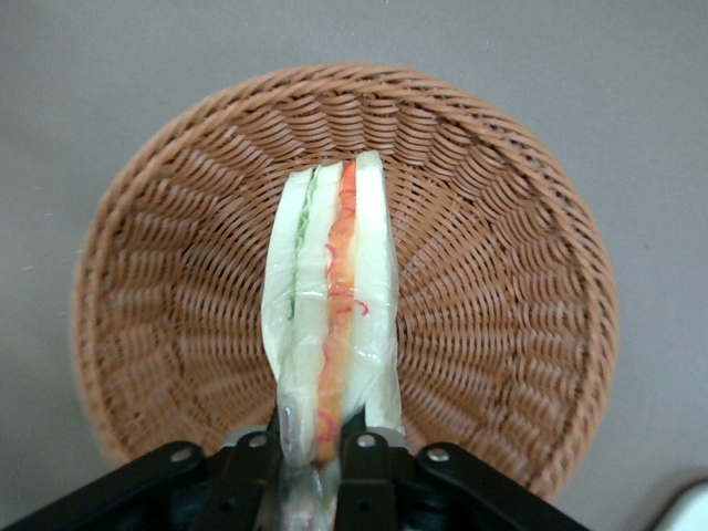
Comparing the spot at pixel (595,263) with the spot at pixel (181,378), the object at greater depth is the spot at pixel (181,378).
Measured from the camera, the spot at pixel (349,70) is 20.8 centimetres away.
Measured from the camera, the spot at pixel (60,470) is 30.0 centimetres away.
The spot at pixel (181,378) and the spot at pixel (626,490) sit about 31.9 centimetres from each other.
